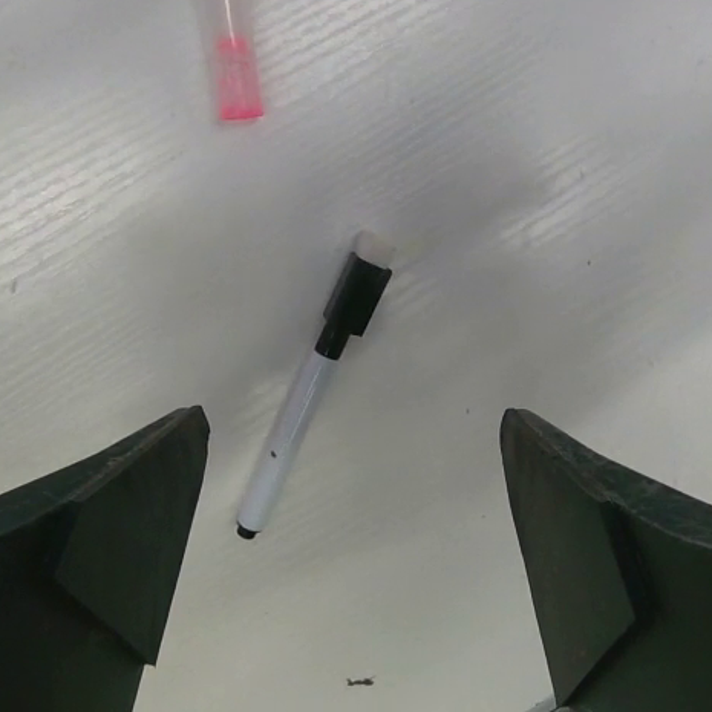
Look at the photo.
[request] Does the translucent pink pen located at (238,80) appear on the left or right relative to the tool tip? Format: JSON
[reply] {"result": "left"}
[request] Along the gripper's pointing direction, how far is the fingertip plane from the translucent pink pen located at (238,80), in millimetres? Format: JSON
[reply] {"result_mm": 83}
